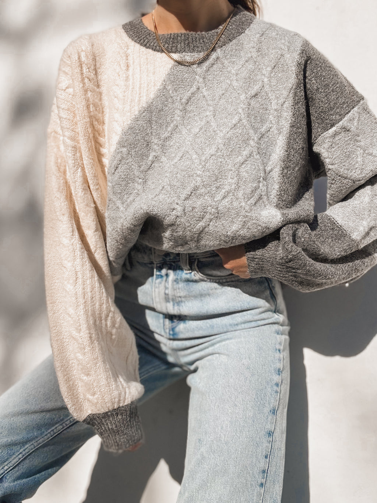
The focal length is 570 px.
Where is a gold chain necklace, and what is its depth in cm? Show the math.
Pixel: (194, 60)
Opposite edges: (159, 46), (220, 36)
Size in pixels = sqrt((220 - 159)^2 + (46 - 36)^2) = 62 px
Actual size ≈ 9.0 cm
Distance = focal length * actual size / size in pixels = 570 * 9.0 / 62 = 82.7 cm
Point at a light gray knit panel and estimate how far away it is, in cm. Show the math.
Pixel: (226, 146)
Opposite edges: (110, 264), (317, 51)
Size in pixels = sqrt((317 - 110)^2 + (264 - 51)^2) = 297 px
Actual size ≈ 43.0 cm
Distance = focal length * actual size / size in pixels = 570 * 43.0 / 297 = 82.5 cm
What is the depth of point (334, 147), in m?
0.822
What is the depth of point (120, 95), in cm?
83.2
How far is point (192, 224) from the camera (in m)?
0.820
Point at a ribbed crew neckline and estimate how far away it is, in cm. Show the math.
Pixel: (189, 36)
Opposite edges: (131, 39), (247, 27)
Size in pixels = sqrt((247 - 131)^2 + (39 - 27)^2) = 117 px
Actual size ≈ 17.4 cm
Distance = focal length * actual size / size in pixels = 570 * 17.4 / 117 = 84.8 cm
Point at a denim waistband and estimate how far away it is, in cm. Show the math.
Pixel: (163, 255)
Opposite edges: (129, 252), (216, 254)
Size in pixels = sqrt((216 - 129)^2 + (254 - 252)^2) = 87 px
Actual size ≈ 13.9 cm
Distance = focal length * actual size / size in pixels = 570 * 13.9 / 87 = 91.1 cm
